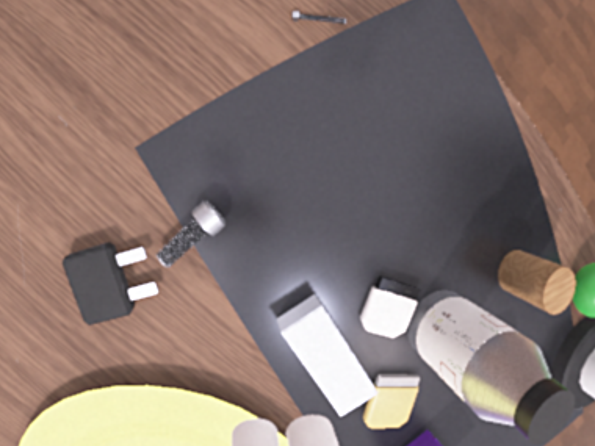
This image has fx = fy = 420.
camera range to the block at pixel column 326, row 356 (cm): 24.3
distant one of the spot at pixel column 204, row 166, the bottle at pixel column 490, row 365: spot at pixel column 204, row 166
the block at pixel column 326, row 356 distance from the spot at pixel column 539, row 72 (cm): 126.8
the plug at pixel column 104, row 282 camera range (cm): 22.1
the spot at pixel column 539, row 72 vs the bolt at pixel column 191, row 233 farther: spot at pixel column 539, row 72
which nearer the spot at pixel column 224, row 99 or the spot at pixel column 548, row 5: spot at pixel column 224, row 99
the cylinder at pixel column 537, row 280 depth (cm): 24.1
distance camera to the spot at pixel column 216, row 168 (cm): 23.8
